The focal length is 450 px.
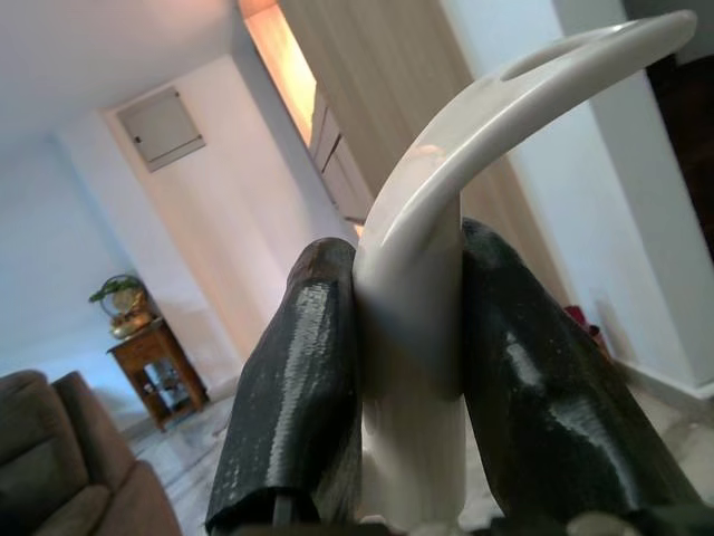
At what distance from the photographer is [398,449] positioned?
0.281 ft

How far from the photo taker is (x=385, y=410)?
0.082 metres

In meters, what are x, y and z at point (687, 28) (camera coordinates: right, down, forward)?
(0.044, -0.030, 0.060)

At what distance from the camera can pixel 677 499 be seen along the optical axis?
74 mm

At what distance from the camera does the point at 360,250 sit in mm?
75

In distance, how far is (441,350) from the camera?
3.04 inches

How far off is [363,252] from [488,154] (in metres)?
0.024

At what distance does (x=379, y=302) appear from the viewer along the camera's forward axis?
0.072 m

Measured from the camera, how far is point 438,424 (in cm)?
8.5

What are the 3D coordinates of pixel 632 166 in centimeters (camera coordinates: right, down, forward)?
(59.8, -20.2, 98.6)

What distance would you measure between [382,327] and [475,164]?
30 mm

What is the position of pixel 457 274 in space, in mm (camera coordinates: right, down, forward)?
(16, 2, 74)

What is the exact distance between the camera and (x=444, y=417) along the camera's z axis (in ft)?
0.277

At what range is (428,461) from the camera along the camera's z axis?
87 mm
